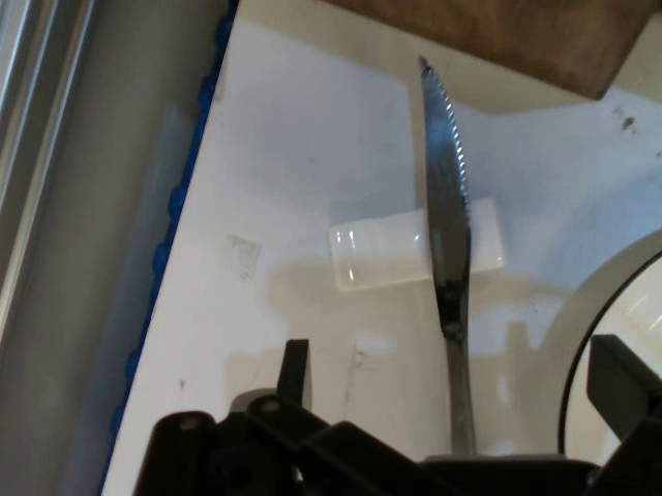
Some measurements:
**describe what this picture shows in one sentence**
a metal knife lies across a white rest on a white table, with part of a dark-rimmed white dish on the right, a brown wooden item at the top and black gripper fingers at the bottom.

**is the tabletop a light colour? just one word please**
yes

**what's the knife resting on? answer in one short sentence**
the knife is resting across a small white ceramic rest.

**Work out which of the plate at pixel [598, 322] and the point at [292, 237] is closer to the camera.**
The plate at pixel [598, 322]

